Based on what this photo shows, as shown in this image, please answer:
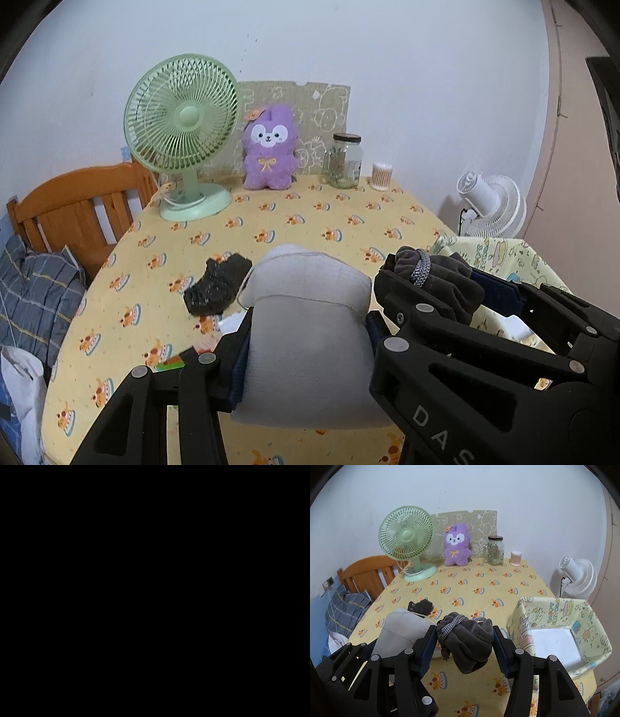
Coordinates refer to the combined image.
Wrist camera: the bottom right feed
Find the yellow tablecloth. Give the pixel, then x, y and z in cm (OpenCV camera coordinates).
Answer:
(474, 585), at (3.9, -4.6, 42.7)

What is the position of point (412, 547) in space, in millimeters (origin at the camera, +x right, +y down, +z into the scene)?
(-188, -183, 379)

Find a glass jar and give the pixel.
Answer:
[494,550]

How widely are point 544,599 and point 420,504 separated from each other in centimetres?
69.7

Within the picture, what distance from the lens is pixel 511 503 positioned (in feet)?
1.45

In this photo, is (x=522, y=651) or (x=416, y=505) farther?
(x=416, y=505)

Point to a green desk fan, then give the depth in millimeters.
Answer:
[407,538], 342 millimeters

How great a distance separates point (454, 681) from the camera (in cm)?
17.7

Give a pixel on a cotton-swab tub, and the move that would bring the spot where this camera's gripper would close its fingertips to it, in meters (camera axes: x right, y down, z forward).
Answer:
(515,558), offset (0.253, -0.229, 0.397)

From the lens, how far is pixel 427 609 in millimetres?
315

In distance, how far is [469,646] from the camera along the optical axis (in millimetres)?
91

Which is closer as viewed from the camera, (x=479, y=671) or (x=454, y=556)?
(x=479, y=671)

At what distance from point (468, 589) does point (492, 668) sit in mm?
274

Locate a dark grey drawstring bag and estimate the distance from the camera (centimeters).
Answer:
[471, 643], 9.1 centimeters

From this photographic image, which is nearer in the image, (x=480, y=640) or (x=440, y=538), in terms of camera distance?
(x=480, y=640)

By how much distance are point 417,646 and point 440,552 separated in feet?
2.15

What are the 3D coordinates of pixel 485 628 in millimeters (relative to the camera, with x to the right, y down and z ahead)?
(19, 27, 105)

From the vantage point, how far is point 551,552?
57.5 cm

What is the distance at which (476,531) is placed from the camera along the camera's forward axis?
0.57 metres

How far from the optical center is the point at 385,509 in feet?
1.50

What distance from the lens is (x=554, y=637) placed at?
20.8cm

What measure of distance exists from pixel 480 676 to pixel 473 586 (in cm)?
30.0

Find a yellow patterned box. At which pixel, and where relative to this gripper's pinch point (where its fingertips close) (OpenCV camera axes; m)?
(552, 618), offset (0.192, 0.009, 0.076)
